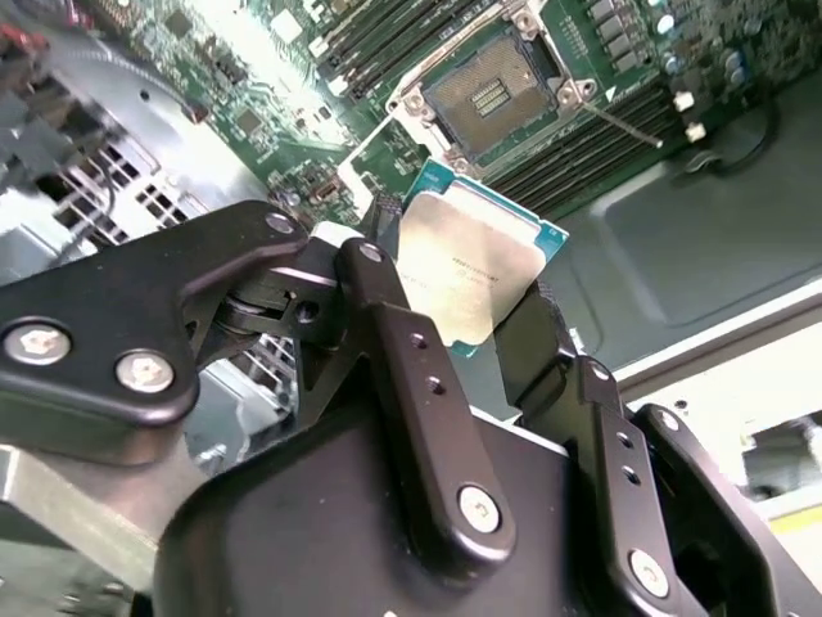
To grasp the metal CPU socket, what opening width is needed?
~2.7 inches.
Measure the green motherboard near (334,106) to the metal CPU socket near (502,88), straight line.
~3.8 inches.
